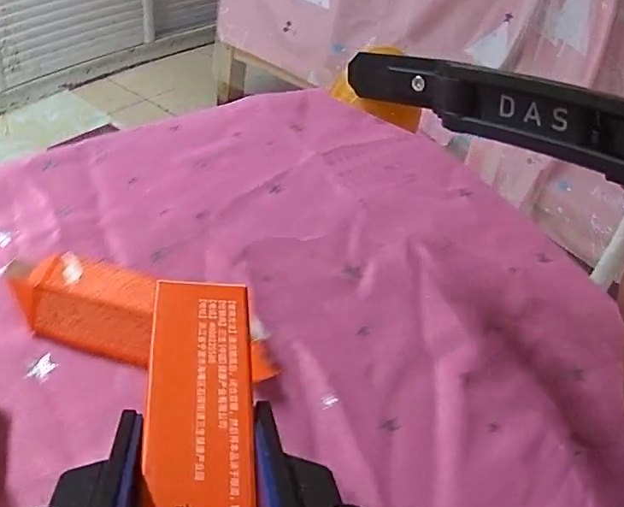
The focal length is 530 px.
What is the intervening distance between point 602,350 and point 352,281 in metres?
0.16

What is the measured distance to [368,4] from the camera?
55.24 inches

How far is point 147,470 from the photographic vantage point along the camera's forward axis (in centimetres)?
9.2

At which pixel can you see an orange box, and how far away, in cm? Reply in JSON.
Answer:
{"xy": [200, 465], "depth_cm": 9.6}

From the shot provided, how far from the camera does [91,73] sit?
6.451 feet

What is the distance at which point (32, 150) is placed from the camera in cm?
157.1

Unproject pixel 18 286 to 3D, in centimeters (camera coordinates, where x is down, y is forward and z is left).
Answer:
(1.4, 21.3, 13.3)

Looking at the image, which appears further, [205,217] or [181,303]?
[205,217]

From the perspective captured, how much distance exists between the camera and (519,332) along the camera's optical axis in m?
0.27

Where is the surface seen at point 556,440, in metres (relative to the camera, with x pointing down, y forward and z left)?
(0.085, 0.223, -0.122)

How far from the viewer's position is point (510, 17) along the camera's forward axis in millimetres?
1234

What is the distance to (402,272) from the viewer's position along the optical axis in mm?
288

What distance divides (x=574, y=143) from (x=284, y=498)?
0.348 feet

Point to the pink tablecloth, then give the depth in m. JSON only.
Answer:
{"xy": [405, 328], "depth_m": 0.259}

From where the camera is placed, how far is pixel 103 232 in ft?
0.89

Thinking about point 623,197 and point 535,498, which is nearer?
point 535,498

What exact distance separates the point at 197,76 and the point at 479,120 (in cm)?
214.5

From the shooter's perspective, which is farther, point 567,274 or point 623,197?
point 623,197

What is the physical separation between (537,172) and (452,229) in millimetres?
1070
